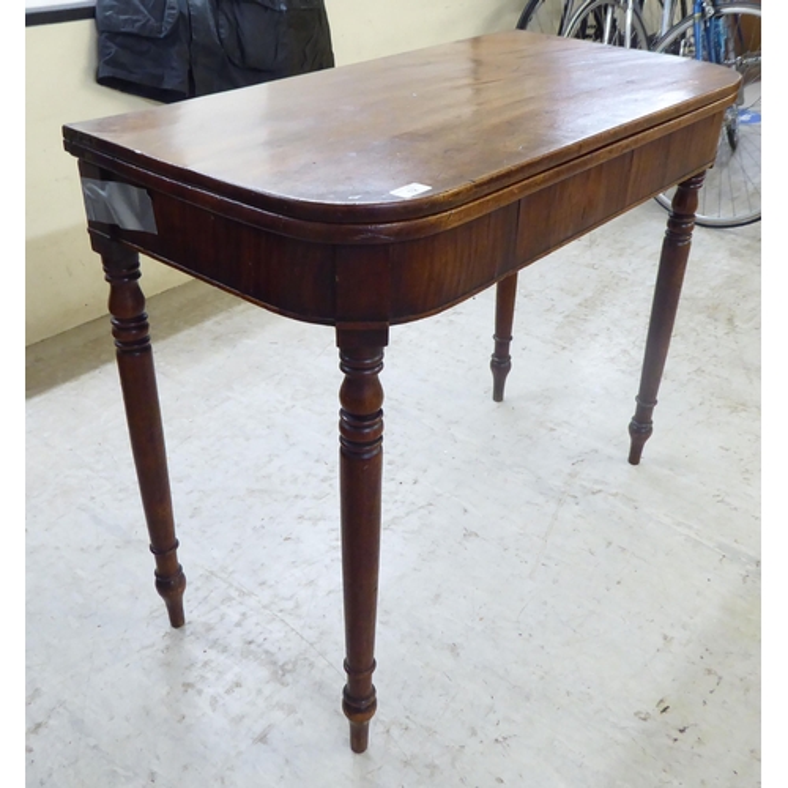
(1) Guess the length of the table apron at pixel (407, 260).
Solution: about 0.79 metres
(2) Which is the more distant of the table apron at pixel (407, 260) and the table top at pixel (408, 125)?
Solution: the table top
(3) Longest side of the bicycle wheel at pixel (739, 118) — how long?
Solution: about 0.68 metres
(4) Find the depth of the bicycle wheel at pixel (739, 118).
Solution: about 4.31 metres
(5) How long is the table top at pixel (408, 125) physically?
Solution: about 0.93 metres
